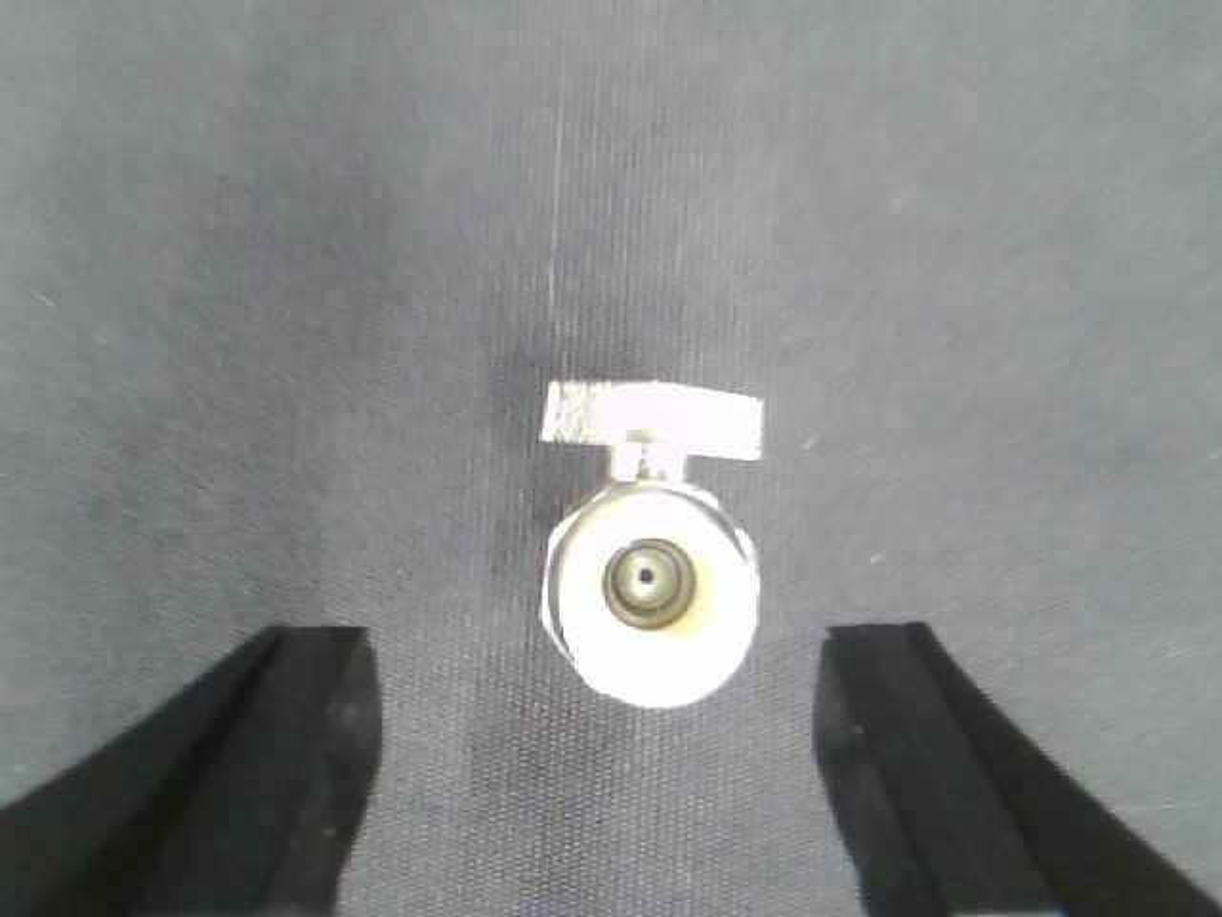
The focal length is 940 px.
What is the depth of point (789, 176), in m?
0.266
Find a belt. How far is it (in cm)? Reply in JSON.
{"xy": [231, 287], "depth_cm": 26.8}
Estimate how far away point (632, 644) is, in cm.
18.4
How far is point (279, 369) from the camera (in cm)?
26.8
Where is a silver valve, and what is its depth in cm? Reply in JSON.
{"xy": [650, 602], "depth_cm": 18.8}
